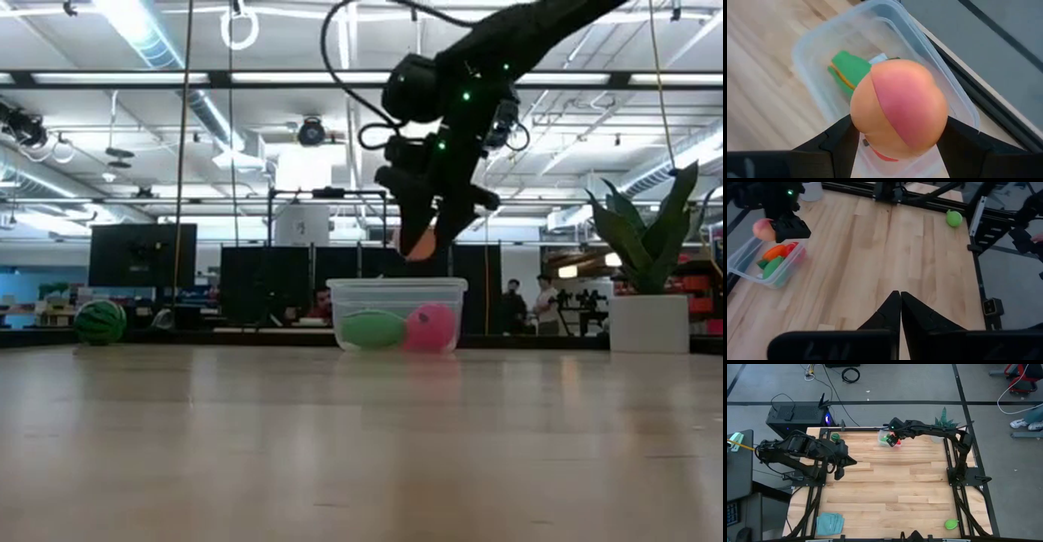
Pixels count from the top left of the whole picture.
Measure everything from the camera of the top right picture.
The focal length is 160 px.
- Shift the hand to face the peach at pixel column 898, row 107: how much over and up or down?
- Approximately 0.3 cm to the left and 2.2 cm up.
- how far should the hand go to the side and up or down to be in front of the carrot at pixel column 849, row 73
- Go 5.1 cm to the left and 0.8 cm up.
